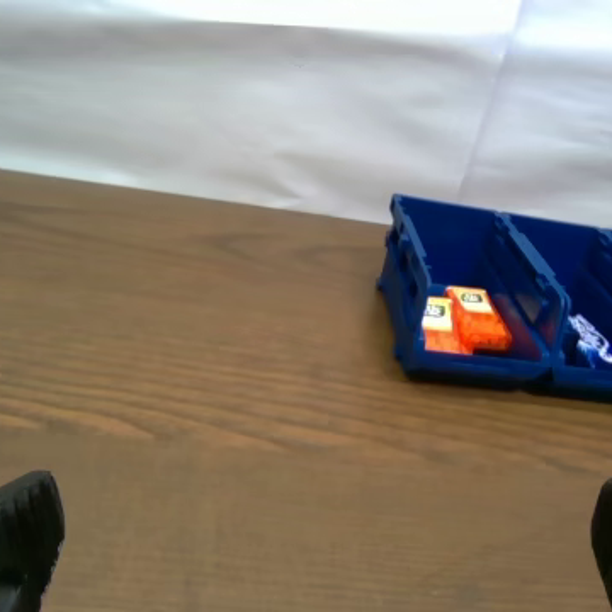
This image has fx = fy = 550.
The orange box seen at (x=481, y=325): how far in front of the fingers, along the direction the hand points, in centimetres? 29.1 centimetres
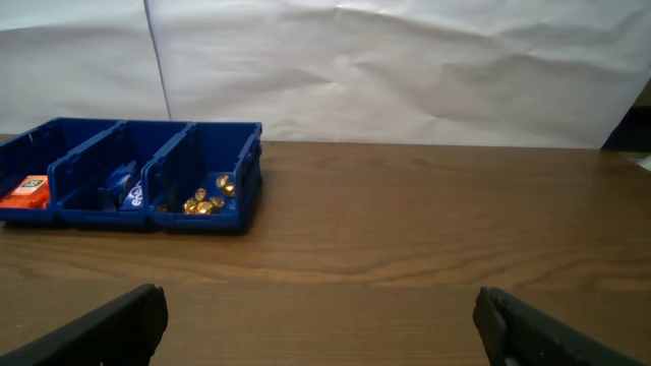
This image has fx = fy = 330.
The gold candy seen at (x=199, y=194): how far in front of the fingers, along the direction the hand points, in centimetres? 28.7 centimetres
